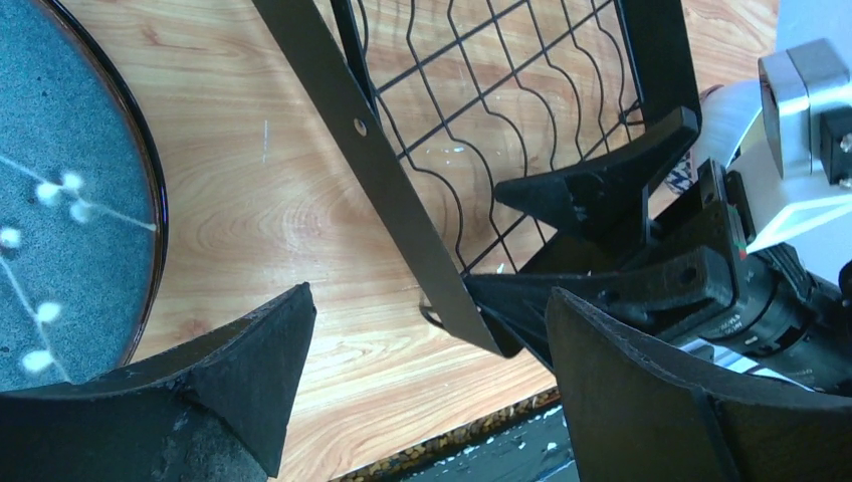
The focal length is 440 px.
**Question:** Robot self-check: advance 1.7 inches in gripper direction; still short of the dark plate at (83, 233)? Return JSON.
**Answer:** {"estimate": false}

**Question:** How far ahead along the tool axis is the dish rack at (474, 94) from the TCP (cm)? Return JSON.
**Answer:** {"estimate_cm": 19.8}

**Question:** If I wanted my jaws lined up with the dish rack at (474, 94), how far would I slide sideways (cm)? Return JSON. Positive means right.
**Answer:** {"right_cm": 3.0}

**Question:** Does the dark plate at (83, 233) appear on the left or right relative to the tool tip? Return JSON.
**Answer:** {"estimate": "left"}

